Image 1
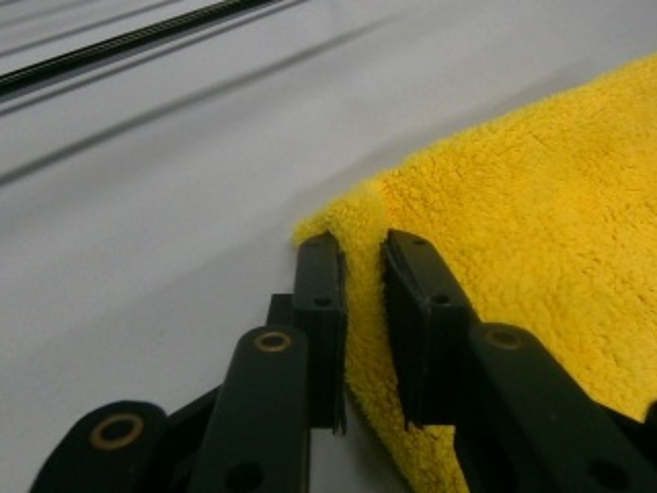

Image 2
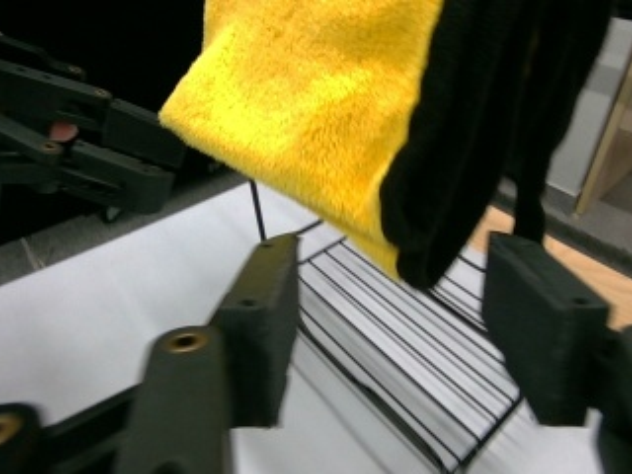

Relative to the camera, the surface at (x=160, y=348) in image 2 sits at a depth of 6.5 cm.
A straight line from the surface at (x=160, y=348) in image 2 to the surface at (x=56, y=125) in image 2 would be 21.6 cm long.
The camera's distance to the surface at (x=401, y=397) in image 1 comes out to 8.3 cm.
